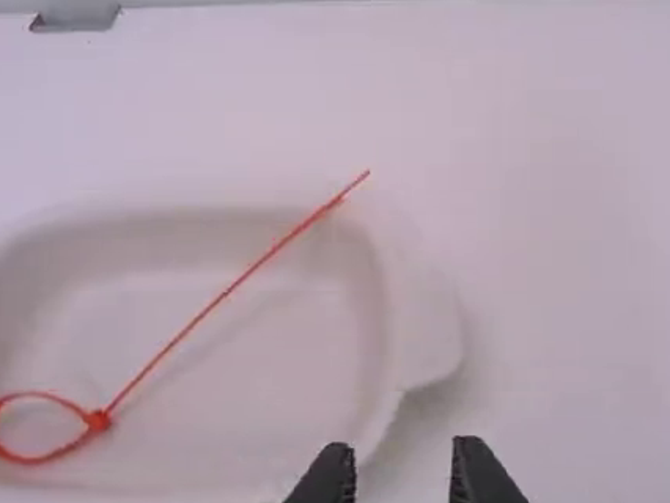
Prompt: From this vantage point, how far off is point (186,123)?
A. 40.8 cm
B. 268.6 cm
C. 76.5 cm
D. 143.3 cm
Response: A

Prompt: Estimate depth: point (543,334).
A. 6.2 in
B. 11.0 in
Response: B

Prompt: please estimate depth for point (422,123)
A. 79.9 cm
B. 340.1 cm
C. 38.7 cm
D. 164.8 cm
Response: C

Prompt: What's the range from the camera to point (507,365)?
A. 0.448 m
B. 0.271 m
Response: B

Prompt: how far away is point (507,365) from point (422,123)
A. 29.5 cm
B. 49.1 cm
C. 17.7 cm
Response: C

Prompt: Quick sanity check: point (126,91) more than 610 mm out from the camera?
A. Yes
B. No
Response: B

